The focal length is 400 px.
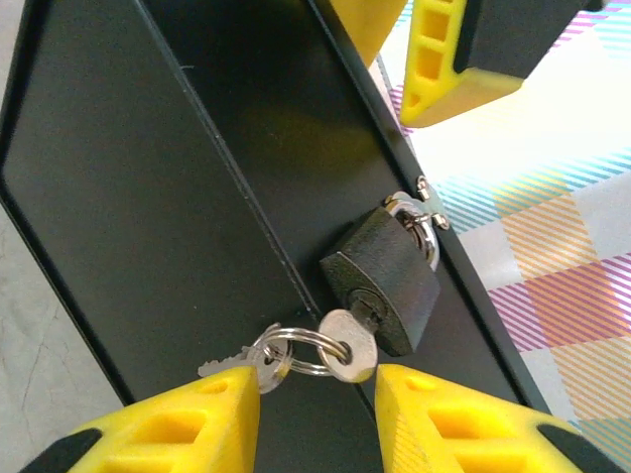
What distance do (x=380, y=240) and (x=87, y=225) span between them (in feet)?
0.408

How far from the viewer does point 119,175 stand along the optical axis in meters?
0.133

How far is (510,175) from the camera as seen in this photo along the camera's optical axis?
0.529 metres

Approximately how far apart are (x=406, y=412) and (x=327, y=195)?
0.218 feet

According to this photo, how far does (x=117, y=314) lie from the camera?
177 mm

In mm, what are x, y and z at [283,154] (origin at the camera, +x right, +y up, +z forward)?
(-9, 23, 111)

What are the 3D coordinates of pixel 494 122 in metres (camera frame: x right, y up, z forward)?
(0.245, 0.156, 0.543)

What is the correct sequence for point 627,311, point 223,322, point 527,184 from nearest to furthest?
1. point 223,322
2. point 627,311
3. point 527,184

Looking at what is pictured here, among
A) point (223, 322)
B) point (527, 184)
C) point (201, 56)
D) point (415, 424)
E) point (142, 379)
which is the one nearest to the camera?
point (415, 424)

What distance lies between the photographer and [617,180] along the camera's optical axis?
45.4cm

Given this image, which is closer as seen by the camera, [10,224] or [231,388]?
[231,388]

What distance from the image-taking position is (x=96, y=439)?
0.061 meters

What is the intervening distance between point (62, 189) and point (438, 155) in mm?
530

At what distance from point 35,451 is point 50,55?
175 millimetres

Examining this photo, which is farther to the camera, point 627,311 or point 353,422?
point 627,311

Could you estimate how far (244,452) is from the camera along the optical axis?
77 mm

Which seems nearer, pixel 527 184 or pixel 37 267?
pixel 37 267

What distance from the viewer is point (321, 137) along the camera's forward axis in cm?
12.3

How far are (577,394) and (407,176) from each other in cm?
48.4

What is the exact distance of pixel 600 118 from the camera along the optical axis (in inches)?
18.28

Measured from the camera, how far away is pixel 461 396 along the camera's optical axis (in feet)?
0.237

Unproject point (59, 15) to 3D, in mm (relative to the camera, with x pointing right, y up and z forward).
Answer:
(-77, 66, 117)

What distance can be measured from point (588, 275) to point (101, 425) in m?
0.542
